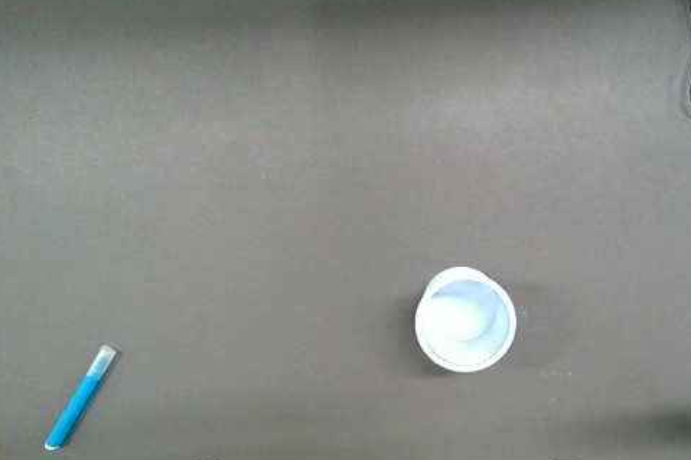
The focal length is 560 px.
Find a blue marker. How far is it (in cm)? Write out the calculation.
Position in the image: (90, 382)
Opposite edges: (50, 449), (111, 348)
Span in pixels = sqrt((111 - 50)**2 + (449 - 348)**2) = 118 px
Real span ~ 13.2 cm
Depth = focal length * real span / span in pixels = 560 * 13.2 / 118 = 62.6 cm
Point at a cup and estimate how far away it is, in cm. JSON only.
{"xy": [465, 315], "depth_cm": 59.0}
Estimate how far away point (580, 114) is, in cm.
58.0
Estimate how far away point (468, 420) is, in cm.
61.4
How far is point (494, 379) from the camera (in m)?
0.609
